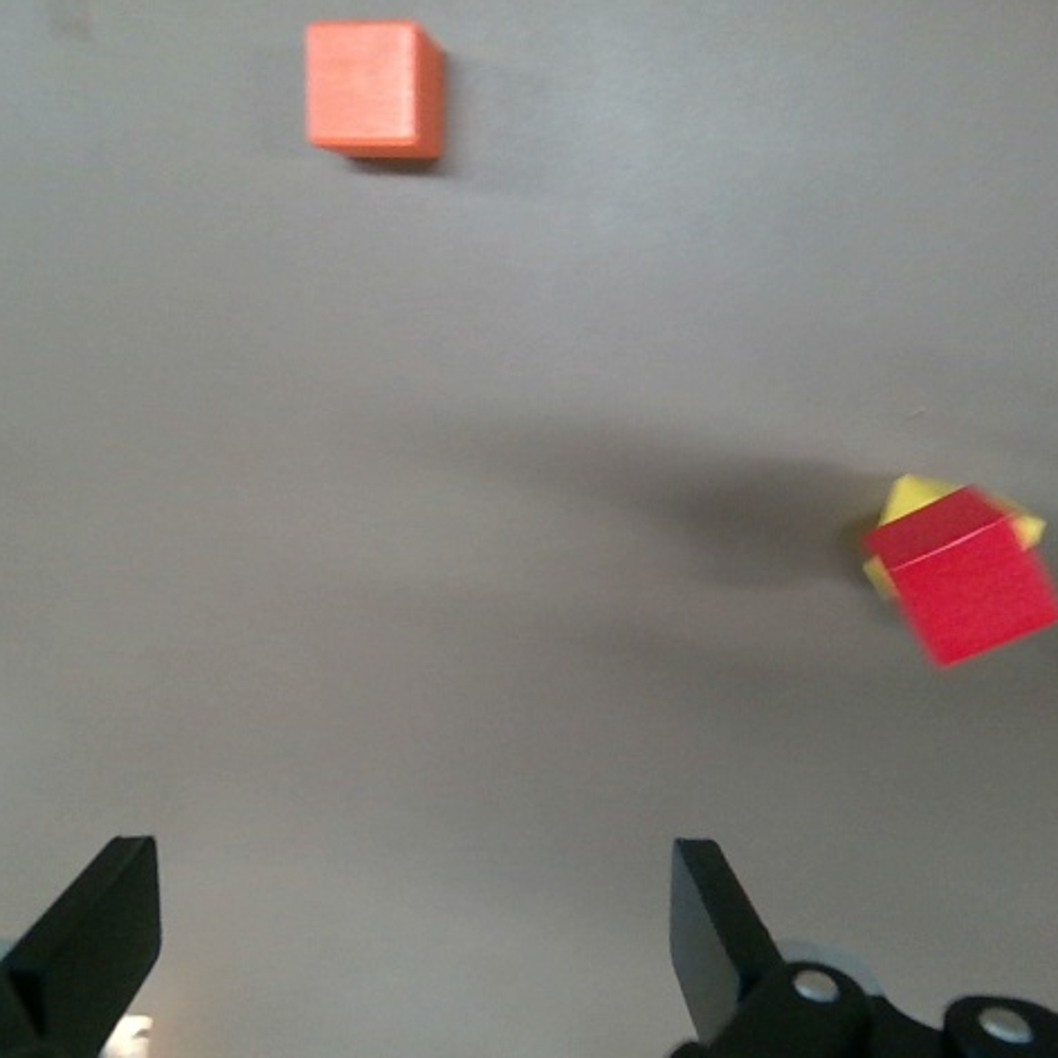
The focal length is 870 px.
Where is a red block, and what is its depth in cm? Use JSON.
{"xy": [976, 591], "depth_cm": 33.3}
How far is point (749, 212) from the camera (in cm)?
40.5
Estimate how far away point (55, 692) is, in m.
0.562
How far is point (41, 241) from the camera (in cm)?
47.8
